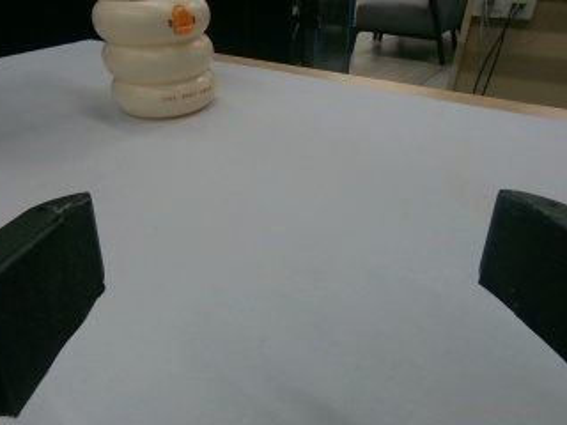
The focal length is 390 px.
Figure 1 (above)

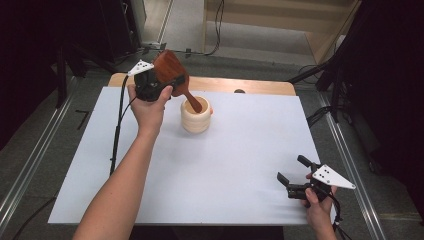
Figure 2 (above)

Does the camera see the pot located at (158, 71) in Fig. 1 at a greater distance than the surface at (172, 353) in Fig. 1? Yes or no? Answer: yes
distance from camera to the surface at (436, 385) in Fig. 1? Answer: 14.7 cm
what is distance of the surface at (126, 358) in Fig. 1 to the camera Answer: 15.4 cm
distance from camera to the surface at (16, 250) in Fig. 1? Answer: 6.0 cm
